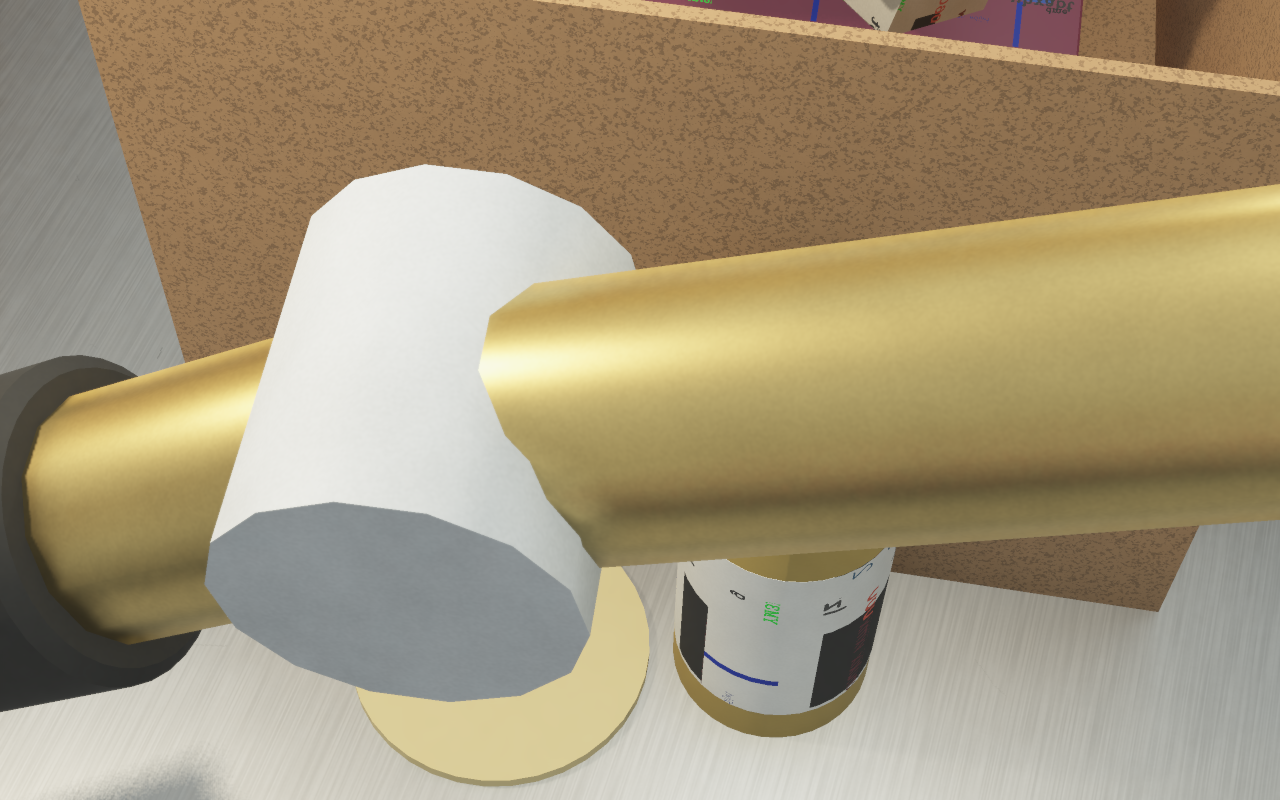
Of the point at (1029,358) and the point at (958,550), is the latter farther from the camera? Yep
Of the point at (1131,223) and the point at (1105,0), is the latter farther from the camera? Yep
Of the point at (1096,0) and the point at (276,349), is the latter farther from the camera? Nope
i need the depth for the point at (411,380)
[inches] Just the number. 11.3
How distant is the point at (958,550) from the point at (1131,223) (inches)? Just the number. 13.1
